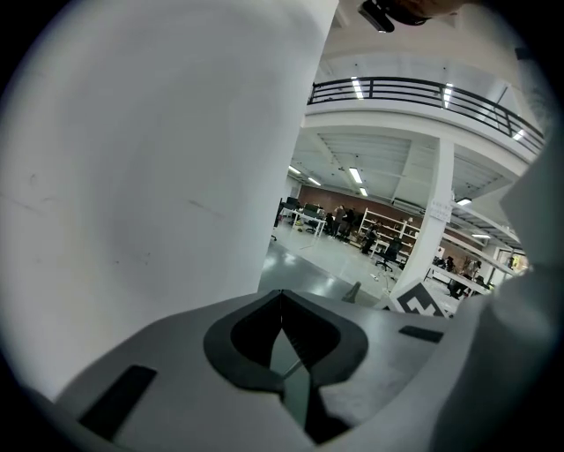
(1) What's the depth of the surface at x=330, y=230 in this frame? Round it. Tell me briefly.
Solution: I'd estimate 5.4 m.
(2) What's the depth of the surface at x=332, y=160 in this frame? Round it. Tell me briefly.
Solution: I'd estimate 3.4 m.
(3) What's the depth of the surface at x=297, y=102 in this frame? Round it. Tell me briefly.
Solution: I'd estimate 0.2 m.
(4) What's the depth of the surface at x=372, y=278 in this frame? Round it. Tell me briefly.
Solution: I'd estimate 2.8 m.
